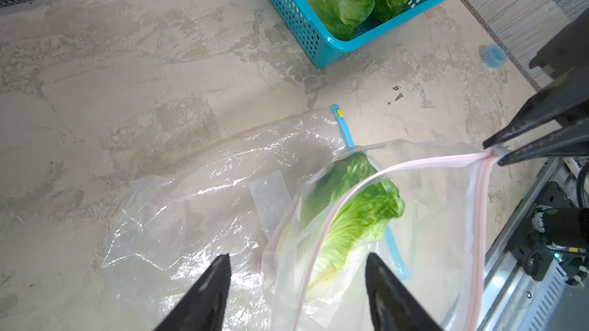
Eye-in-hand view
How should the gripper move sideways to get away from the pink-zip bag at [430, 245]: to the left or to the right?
left
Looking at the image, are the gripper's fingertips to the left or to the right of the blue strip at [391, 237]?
left
